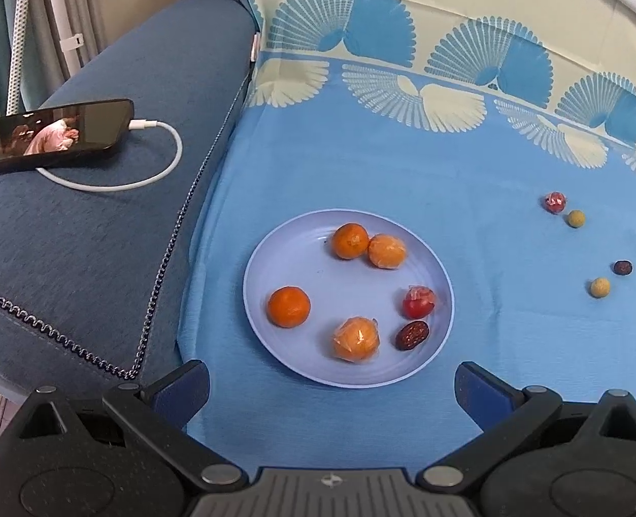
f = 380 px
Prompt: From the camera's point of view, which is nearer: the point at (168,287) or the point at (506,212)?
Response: the point at (168,287)

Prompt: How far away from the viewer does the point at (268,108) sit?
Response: 56.9cm

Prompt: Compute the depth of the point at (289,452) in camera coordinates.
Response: 27.3cm

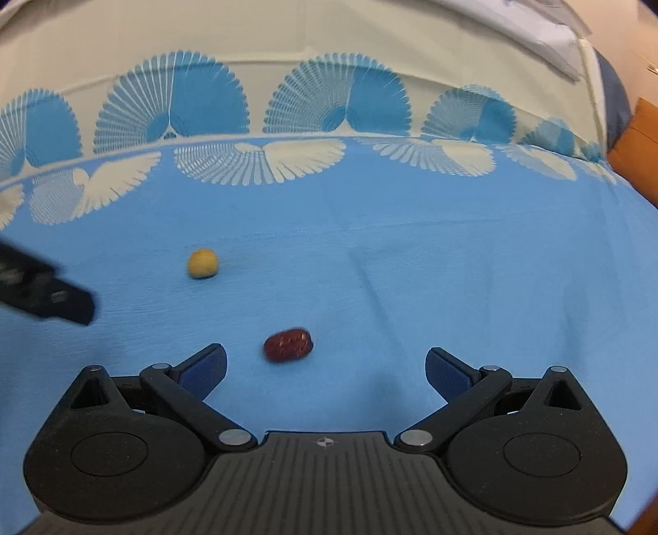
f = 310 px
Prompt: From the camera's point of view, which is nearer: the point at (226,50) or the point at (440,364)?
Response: the point at (440,364)

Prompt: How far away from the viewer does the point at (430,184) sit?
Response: 38.7cm

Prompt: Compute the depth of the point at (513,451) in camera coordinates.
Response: 4.6cm

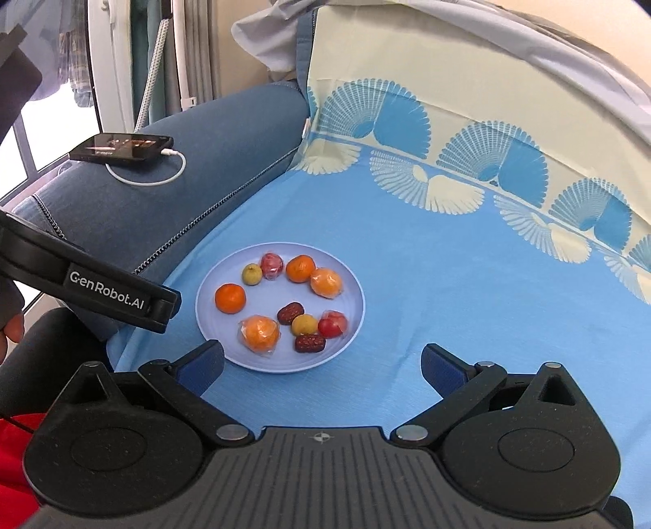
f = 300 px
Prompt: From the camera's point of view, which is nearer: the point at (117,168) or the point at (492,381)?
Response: the point at (492,381)

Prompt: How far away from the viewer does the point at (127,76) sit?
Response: 70.7cm

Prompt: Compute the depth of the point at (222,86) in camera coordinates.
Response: 92.7cm

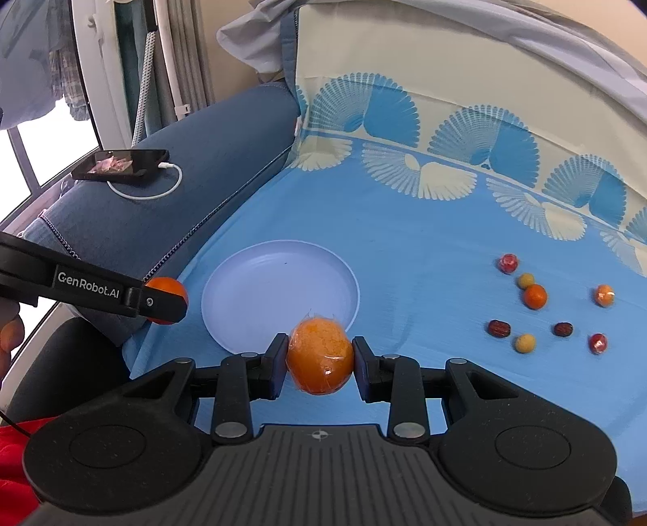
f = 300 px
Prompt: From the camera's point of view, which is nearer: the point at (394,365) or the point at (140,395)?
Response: the point at (140,395)

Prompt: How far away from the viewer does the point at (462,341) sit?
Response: 34.2cm

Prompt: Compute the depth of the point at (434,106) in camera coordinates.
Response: 56.5cm

